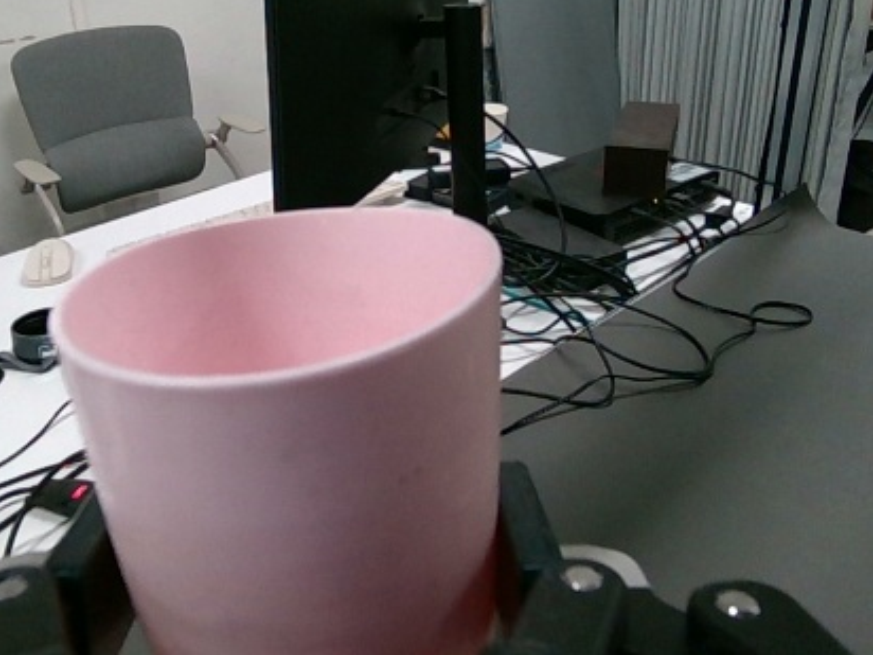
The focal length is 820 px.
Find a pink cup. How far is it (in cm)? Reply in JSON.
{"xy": [284, 376], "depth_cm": 9.2}
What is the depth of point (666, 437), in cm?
70.9
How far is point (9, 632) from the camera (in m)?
0.101
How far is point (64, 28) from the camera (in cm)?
218.8
